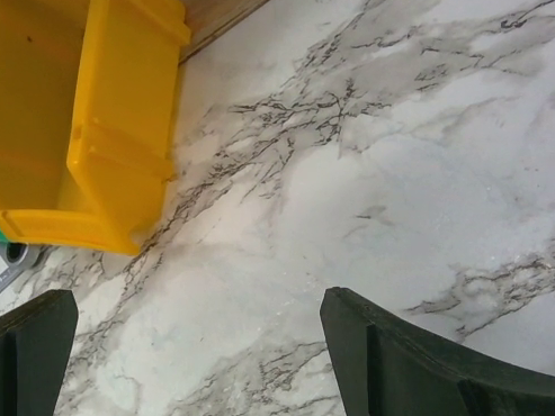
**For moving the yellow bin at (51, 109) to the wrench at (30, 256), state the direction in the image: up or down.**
Down

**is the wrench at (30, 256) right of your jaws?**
Nope

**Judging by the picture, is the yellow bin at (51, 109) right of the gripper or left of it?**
Left

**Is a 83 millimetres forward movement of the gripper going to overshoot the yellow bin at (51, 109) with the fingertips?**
Nope

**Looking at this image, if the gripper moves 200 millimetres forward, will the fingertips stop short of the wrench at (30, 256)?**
Nope

